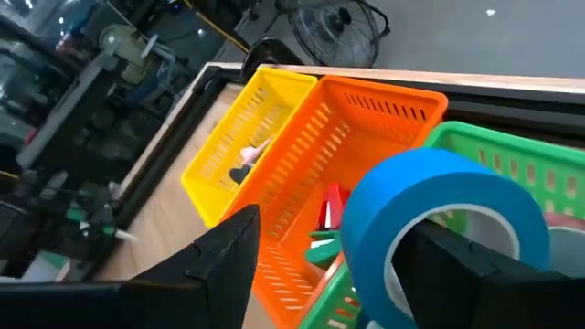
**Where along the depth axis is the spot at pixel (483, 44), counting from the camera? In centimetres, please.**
116.5 centimetres

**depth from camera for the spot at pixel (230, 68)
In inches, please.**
19.9 inches

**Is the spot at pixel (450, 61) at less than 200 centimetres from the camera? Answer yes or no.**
yes

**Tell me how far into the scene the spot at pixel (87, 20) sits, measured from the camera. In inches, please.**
93.8 inches

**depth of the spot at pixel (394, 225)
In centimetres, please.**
8.4 centimetres

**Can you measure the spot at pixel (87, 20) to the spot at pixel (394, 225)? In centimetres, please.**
312.9 centimetres

